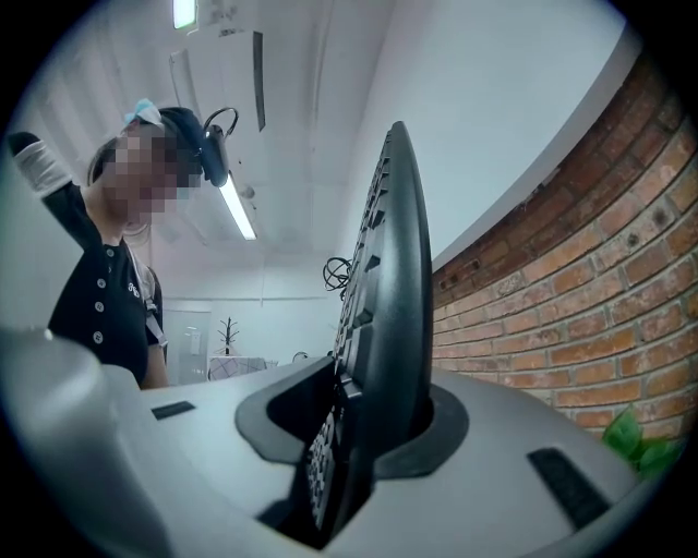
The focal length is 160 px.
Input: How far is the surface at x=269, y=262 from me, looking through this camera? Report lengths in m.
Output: 3.37 m.
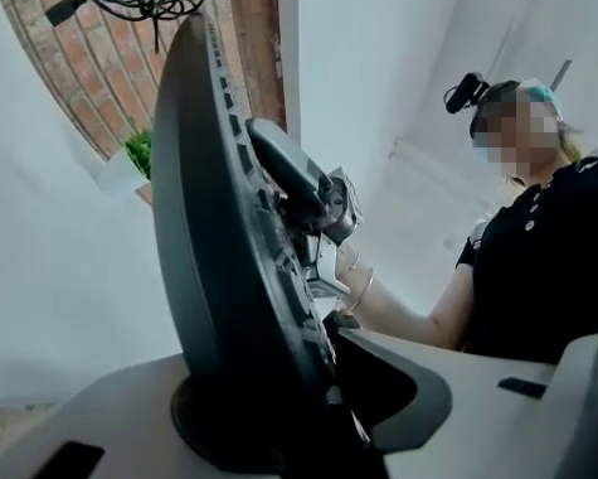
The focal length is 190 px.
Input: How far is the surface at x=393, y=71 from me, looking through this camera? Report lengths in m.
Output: 0.88 m.
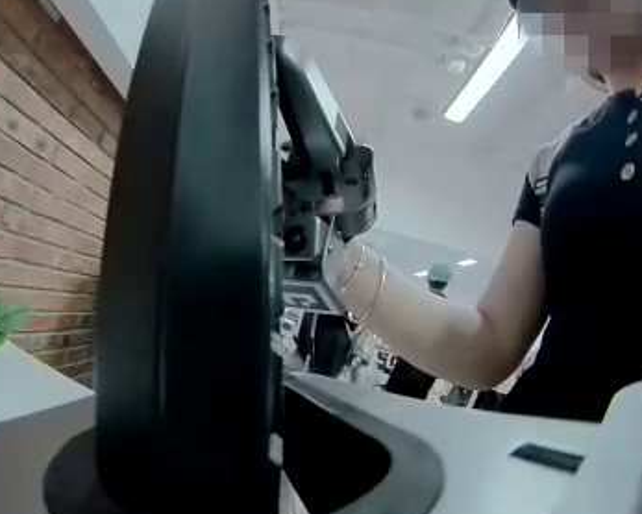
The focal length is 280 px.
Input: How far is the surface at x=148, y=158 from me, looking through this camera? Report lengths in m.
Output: 0.05 m.
